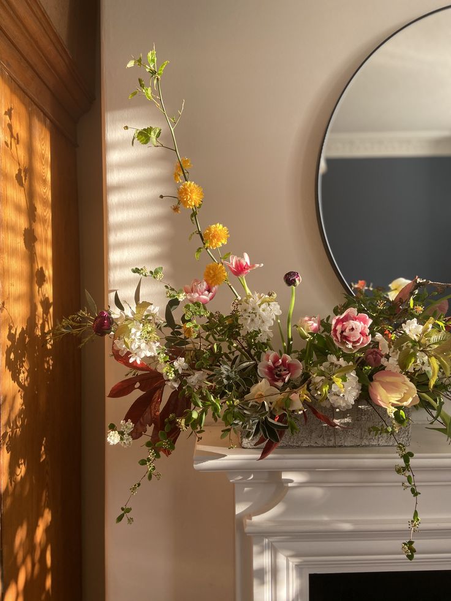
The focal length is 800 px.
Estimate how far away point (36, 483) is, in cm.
128.3
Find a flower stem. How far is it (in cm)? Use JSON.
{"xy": [185, 180], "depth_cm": 117.7}
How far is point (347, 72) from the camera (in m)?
1.338
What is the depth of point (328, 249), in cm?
132.4
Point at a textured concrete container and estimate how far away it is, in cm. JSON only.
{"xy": [342, 434], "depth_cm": 118.4}
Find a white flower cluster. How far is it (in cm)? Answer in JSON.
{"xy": [138, 333], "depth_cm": 109.2}
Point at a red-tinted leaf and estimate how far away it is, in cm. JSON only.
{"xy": [168, 409], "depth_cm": 118.4}
